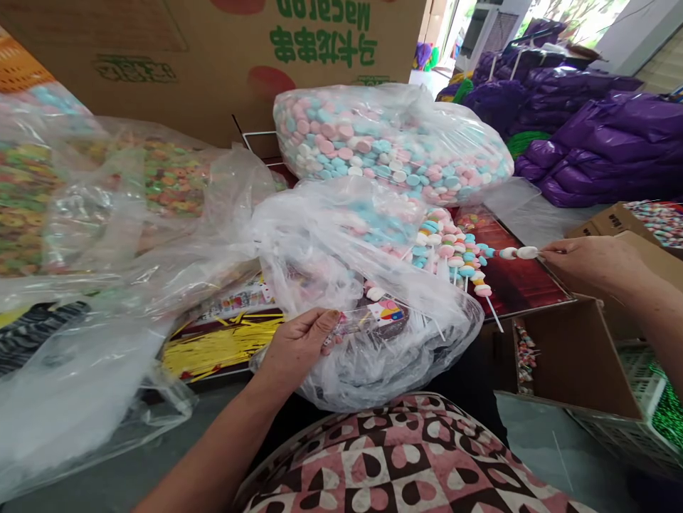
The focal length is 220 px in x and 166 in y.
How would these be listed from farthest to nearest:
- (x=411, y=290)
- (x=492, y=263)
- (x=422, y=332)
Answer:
1. (x=492, y=263)
2. (x=411, y=290)
3. (x=422, y=332)

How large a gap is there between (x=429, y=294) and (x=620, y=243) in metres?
0.25

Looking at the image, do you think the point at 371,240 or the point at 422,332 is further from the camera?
the point at 371,240

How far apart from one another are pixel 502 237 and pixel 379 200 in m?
0.35

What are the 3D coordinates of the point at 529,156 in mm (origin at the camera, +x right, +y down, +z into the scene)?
(1439, -1023, 1475)

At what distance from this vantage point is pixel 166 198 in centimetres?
48.4

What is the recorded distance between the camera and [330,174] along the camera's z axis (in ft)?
1.39

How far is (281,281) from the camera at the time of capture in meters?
0.35

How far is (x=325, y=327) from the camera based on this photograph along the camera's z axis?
0.26 m

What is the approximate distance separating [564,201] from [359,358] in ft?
6.55

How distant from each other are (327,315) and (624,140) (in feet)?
6.47

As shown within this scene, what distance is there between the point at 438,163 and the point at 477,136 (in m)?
0.15

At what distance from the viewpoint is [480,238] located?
0.45m

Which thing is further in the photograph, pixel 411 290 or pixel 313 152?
pixel 313 152

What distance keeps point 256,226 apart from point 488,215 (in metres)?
0.49

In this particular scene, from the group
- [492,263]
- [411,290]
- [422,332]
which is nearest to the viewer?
[422,332]

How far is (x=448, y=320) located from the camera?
0.31 metres

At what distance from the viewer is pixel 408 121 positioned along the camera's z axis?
41.8cm

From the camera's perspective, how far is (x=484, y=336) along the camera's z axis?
0.63 meters

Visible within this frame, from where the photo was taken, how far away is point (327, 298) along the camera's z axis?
12.09 inches

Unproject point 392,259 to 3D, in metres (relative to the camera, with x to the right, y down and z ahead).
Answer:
(0.074, 0.007, 0.311)

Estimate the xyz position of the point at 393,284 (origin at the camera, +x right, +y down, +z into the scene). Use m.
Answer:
(0.079, 0.056, 0.325)

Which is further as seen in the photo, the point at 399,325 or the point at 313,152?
the point at 313,152
